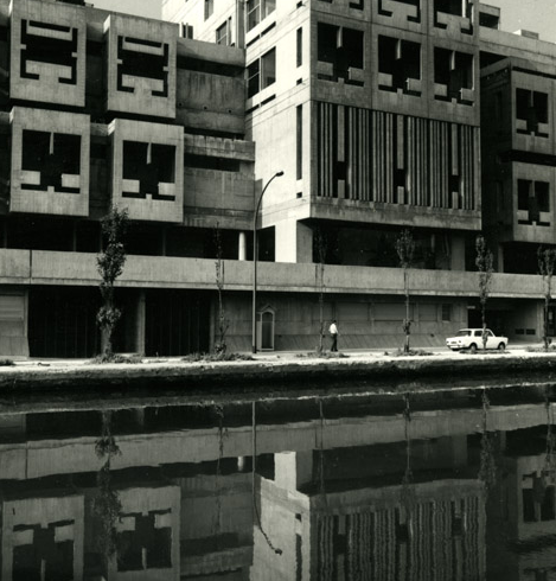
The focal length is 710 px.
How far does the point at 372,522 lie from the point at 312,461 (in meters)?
3.86

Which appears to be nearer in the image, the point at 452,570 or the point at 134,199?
the point at 452,570

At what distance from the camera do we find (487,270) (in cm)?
4283

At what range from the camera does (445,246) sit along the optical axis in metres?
47.8

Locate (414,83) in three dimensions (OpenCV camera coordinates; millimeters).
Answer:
(8611, -13097, 45318)

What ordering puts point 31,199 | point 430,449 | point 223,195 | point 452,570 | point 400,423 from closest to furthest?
point 452,570 → point 430,449 → point 400,423 → point 31,199 → point 223,195

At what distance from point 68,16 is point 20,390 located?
84.3 ft

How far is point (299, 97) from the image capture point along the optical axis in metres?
42.5

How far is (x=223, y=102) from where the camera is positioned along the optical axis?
158 ft

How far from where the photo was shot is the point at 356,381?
28.7 m

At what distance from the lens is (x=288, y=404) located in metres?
21.6

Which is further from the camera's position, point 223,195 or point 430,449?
point 223,195

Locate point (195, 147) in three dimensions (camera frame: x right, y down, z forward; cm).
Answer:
(-521, -896, 4433)

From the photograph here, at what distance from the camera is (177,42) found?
148ft

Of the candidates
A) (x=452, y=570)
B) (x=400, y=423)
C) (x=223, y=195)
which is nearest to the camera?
(x=452, y=570)

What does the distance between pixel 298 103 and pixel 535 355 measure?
19.8 m

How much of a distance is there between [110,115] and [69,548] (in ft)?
125

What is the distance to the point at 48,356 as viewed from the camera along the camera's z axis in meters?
35.3

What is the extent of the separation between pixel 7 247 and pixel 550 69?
42.4 metres

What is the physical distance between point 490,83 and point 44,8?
105 ft

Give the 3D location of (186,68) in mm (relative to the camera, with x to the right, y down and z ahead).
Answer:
(-6122, -14912, 47250)

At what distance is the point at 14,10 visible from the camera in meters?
38.7

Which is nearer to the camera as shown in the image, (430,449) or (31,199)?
(430,449)
